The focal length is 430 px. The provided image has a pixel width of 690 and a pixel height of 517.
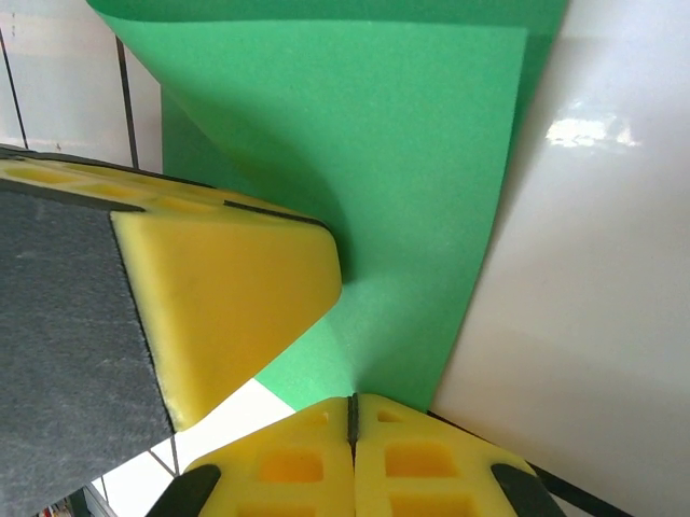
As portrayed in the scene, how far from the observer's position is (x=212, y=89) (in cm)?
8.7

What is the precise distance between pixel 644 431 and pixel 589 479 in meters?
0.014

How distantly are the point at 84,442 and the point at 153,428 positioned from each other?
1.1 centimetres

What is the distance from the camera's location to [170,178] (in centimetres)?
10.1

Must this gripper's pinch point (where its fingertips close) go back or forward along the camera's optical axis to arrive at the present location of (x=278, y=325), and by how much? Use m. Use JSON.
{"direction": "back", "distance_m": 0.018}

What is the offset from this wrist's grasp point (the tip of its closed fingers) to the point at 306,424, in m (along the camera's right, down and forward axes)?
(-0.009, -0.005, -0.017)

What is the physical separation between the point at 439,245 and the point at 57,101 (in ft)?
0.523

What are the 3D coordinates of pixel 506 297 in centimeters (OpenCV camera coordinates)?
(2.6, 0.6, 6.9)

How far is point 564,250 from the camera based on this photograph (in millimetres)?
62

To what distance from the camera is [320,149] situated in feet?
0.267

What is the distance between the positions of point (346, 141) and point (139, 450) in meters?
0.062

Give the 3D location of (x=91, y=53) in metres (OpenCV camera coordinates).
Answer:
(-0.079, -0.066, 0.132)

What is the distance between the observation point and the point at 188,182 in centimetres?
10.1

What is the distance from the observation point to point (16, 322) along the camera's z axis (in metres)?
0.059

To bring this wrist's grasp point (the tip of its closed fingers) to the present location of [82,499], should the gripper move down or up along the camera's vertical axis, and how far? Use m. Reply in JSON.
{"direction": "down", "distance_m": 0.143}

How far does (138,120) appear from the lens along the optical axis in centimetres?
12.5

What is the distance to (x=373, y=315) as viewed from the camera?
8.7 centimetres

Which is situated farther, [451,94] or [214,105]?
[214,105]

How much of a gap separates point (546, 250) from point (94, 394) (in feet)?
0.232

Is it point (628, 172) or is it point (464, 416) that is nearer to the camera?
point (628, 172)

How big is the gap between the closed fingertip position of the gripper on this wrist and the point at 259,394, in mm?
42

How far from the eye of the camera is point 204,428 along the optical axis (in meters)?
0.155

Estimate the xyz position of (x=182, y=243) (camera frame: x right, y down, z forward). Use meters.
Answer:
(-0.023, -0.003, 0.060)

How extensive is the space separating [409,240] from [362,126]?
0.071 ft
